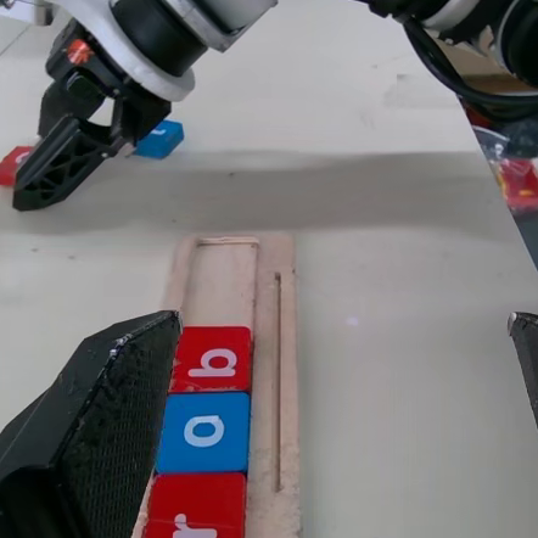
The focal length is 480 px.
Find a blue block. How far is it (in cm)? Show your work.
Position in the image: (206, 435)
Edge pixels: (203, 393), (203, 471)
Size in pixels = 471 − 393 = 78 px
Actual size ≈ 2.9 cm
Distance from the camera = focal length × actual size ÷ size in pixels = 480 × 2.9 ÷ 78 = 17.8 cm
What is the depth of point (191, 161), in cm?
29.9
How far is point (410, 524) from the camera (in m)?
0.16
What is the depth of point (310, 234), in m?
0.25
